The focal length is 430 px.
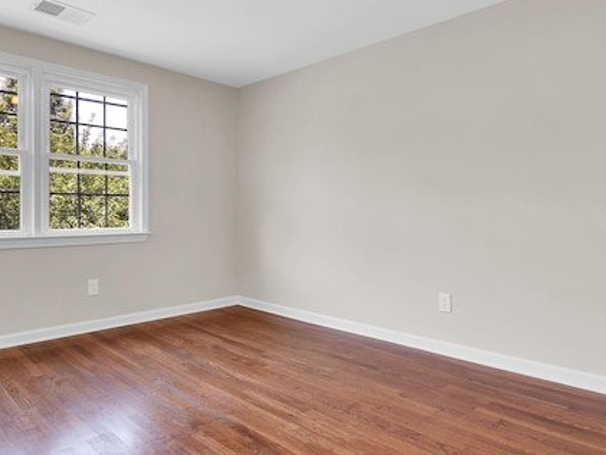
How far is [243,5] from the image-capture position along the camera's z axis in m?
2.98

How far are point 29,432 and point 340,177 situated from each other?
3023 mm

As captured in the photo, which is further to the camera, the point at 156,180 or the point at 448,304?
the point at 156,180

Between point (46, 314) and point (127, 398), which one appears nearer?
point (127, 398)

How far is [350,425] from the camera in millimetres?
2289

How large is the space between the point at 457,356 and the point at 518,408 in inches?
31.8

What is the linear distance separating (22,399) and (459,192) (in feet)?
10.6

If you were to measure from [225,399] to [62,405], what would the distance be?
3.00 ft

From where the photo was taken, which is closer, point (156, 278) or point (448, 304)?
point (448, 304)

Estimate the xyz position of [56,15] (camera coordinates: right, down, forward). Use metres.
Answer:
(-1.85, -1.59, 2.99)

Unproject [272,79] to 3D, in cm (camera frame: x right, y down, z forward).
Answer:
(-35, -163, 465)

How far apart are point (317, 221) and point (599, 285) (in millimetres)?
2243

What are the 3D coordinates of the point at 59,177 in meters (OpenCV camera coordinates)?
(-2.15, -0.44, 3.58)

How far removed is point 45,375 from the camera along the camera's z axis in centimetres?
275

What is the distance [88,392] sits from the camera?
2.53m

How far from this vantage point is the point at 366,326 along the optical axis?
3901mm

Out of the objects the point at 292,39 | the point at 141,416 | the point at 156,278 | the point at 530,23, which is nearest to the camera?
the point at 141,416

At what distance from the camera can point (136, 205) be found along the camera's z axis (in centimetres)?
415

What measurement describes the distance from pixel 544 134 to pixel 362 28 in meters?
1.57

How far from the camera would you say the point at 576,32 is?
9.28 ft

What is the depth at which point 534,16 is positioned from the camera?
2.97 meters

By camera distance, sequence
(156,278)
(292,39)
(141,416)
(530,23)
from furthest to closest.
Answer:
1. (156,278)
2. (292,39)
3. (530,23)
4. (141,416)

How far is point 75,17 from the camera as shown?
3.05 meters
